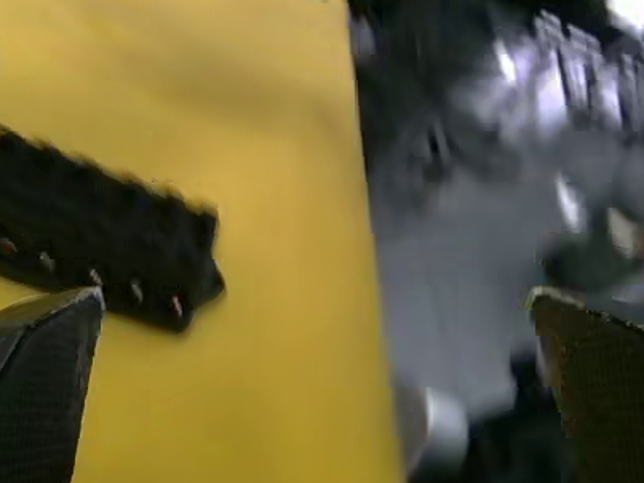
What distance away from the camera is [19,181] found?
203mm

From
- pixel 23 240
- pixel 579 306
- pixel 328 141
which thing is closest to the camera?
pixel 579 306

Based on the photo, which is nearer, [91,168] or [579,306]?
[579,306]

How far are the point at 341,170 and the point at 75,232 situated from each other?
16.7 cm

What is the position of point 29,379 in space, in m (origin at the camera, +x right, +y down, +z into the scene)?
(-0.033, 0.016, 0.068)

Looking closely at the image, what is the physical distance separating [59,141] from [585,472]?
22.7 cm

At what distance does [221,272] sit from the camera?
0.799 feet

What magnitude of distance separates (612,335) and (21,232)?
6.82 inches

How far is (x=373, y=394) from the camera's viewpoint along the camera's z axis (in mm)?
240

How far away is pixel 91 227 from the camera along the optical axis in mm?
202

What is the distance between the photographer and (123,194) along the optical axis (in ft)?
0.717

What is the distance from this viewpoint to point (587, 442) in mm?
89

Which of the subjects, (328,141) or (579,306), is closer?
(579,306)

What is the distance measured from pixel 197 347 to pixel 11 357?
0.153 metres

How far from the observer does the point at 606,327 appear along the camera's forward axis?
0.278 ft

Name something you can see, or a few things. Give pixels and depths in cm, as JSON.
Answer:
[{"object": "fuse box", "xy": [79, 227], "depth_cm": 20.0}]

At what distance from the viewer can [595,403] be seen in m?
0.087

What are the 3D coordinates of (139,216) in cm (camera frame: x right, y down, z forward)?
(-6.4, -0.9, 21.6)
